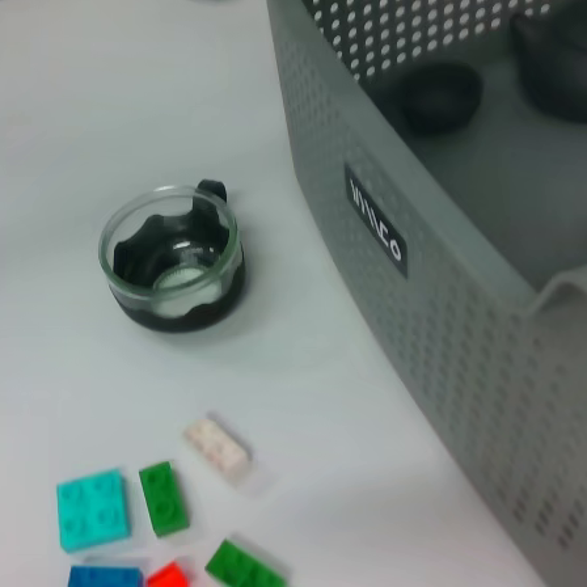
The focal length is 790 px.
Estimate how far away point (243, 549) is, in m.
0.355
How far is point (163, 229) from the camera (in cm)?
44.4
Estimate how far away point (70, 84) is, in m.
0.599
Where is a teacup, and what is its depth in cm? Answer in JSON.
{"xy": [172, 262], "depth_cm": 44.9}
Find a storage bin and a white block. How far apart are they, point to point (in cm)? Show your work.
Storage bin: pixel (410, 298), depth ≈ 31.5 cm
White block: pixel (216, 446), depth ≈ 38.2 cm
Offset in the image plane ≈ 10.4 cm
Depth offset = 38.2 − 31.5 = 6.7 cm
Distance = √(offset in the image plane² + depth offset²) = √(10.4² + 6.7²) = 12.4 cm
